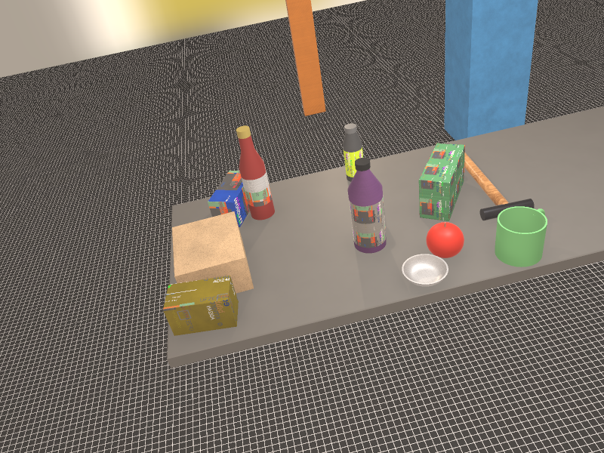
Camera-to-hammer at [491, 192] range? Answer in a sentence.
I'd estimate 118 cm.
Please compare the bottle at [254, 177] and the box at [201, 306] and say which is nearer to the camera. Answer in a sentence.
The box is nearer the lens.
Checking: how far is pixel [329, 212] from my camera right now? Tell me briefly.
Depth: 125 cm.
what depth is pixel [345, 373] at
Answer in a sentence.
It's about 168 cm away.
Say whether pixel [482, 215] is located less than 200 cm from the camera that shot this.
Yes.
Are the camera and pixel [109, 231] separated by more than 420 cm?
No.
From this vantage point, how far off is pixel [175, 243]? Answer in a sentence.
I'd estimate 110 cm.
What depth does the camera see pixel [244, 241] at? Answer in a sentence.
I'd estimate 121 cm.
